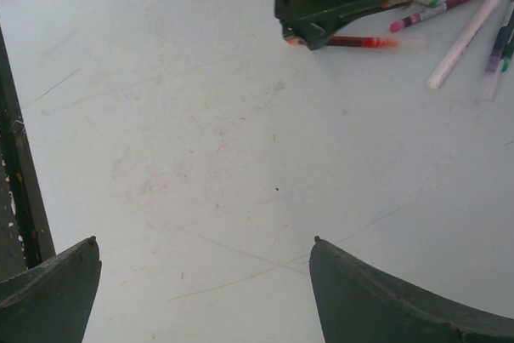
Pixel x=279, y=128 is 0.0 centimeters above the table.
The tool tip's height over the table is 20.8 centimeters.
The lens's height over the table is 35.8 centimeters.
